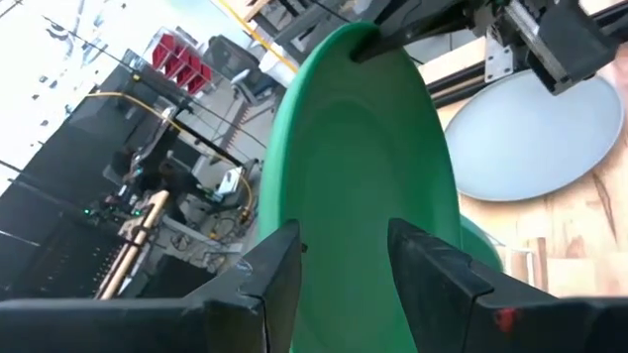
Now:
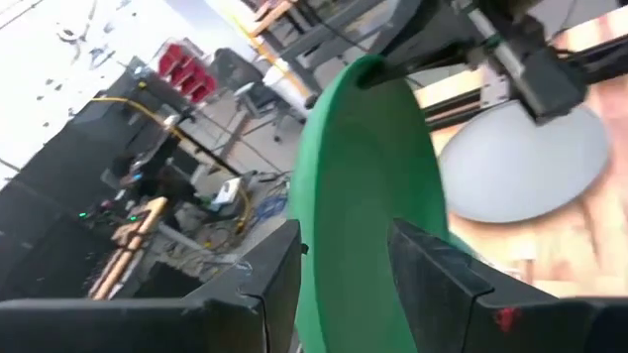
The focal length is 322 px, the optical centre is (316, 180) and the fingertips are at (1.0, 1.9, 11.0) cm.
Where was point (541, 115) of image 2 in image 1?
[560, 80]
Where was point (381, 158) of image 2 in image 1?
[386, 138]
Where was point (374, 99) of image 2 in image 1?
[371, 74]
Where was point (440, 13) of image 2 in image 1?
out of view
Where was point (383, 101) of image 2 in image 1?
[381, 76]
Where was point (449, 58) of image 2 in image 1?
[453, 23]
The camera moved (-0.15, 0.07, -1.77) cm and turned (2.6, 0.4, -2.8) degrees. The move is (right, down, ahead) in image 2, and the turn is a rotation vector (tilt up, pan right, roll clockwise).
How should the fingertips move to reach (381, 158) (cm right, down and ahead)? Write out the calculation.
In image 1: (386, 138)
Lens distortion: small
Without the rotation = (386, 138) rotated by (-2.6, -0.4, 2.8) degrees = (385, 156)
Shift in x = 385 - 381 = 4 px, too small to triangulate
Estimated depth ≈ 26.6 cm
Right of the camera = (x - centre x) · depth / focal length = (381 - 316) · 26.6 / 322 = 5.4 cm
Down from the camera = (y - centre y) · depth / focal length = (158 - 180) · 26.6 / 322 = -1.8 cm
Offset = (right, down, depth) - fingertips = (5.4, -1.8, 26.6) - (1.0, 1.9, 11.0) = (4.4, -3.7, 15.6) cm
Between the fingers? no
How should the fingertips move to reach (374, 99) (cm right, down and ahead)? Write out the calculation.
In image 1: (371, 74)
Lens distortion: small
Without the rotation = (371, 74) rotated by (-2.6, -0.4, 2.8) degrees = (373, 93)
Shift in y = 93 - 99 = -6 px, too small to triangulate
Estimated depth ≈ 25.2 cm
Right of the camera = (x - centre x) · depth / focal length = (374 - 316) · 25.2 / 322 = 4.5 cm
Down from the camera = (y - centre y) · depth / focal length = (99 - 180) · 25.2 / 322 = -6.3 cm
Offset = (right, down, depth) - fingertips = (4.5, -6.3, 25.2) - (1.0, 1.9, 11.0) = (3.5, -8.2, 14.2) cm
Between the fingers? no
